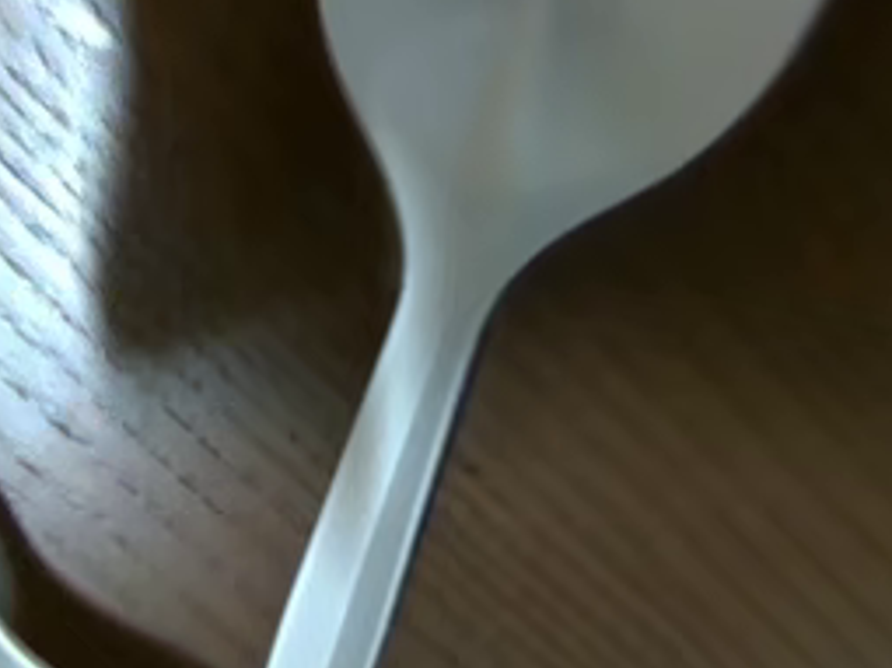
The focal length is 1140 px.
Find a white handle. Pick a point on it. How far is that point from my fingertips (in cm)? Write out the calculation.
Where the fingertips would meet: pixel (455, 652), depth ≈ 9.5 cm
White handle: pixel (330, 638), depth ≈ 13.0 cm
Ahead = object depth - fingertip depth = 13.0 - 9.5 = 3.5 cm
Right of the fingertips ≈ -1.5 cm
Down from the fingertips ≈ 1.1 cm
Distance = √(ahead² + right² + down²) = √(3.5² + (-1.5)² + 1.1²) = 4.0 cm
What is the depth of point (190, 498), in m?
0.123
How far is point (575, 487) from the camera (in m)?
0.120
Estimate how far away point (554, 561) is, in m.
0.125
